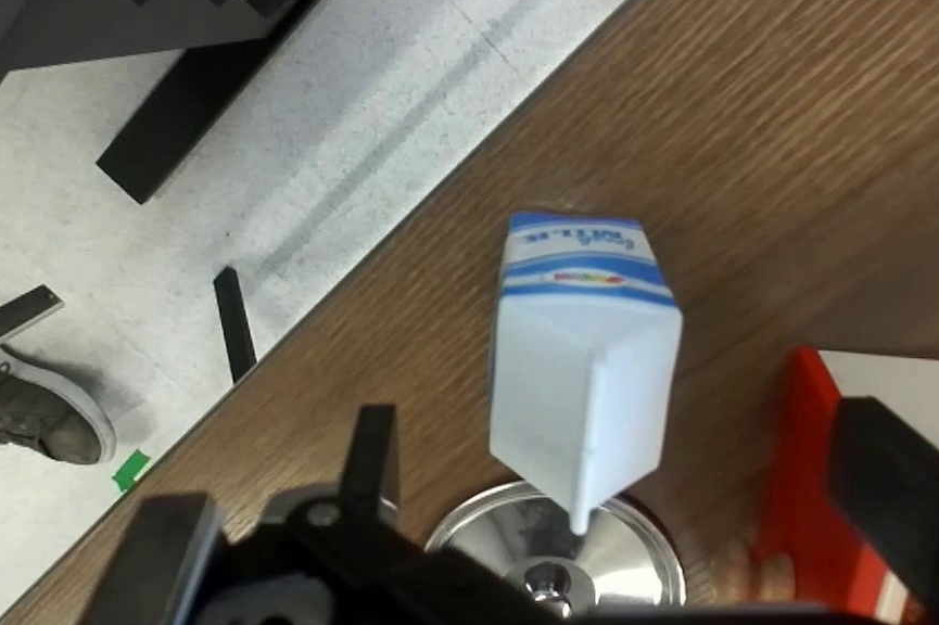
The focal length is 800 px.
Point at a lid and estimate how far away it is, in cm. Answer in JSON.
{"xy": [610, 568], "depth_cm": 29.0}
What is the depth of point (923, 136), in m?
0.224
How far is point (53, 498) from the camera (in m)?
1.194
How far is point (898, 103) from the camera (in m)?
0.221
